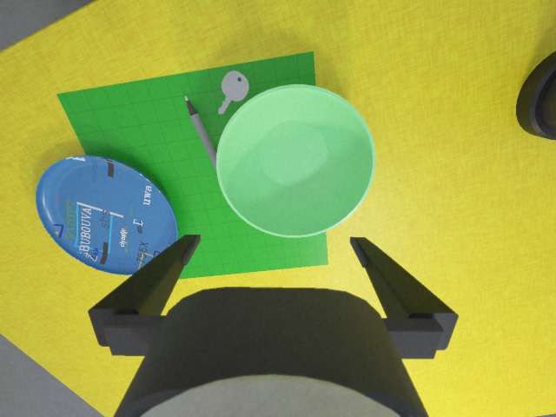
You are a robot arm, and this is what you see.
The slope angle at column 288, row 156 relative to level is 0°.
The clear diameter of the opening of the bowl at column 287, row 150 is 14.8cm.
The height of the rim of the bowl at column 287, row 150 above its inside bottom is 5.5cm.
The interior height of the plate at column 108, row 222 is 1.4cm.
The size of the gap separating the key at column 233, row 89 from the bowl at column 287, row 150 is 2.5cm.
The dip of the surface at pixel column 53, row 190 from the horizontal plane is 25°.
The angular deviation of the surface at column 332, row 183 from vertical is 48°.
